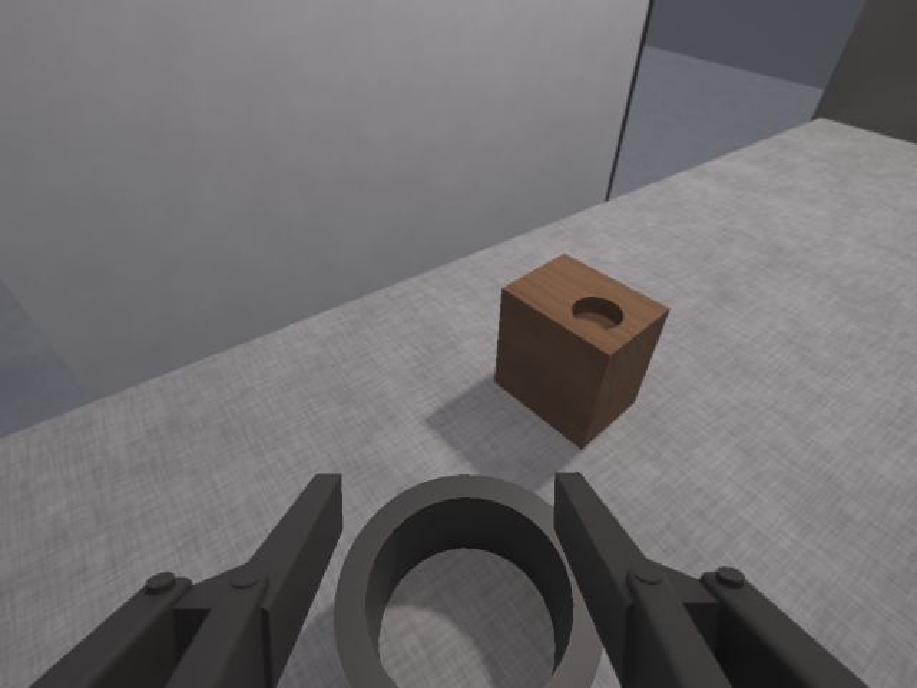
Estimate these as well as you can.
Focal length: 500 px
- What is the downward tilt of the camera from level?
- about 43 deg
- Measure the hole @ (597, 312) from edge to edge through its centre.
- about 1.1 in
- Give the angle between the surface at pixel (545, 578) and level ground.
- about 90 deg
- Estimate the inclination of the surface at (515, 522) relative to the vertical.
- about 0 deg
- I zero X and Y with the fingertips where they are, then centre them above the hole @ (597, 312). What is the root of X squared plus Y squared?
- about 5.7 in
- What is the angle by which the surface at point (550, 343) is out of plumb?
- about 0 deg
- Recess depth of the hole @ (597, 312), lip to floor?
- about 0.4 in
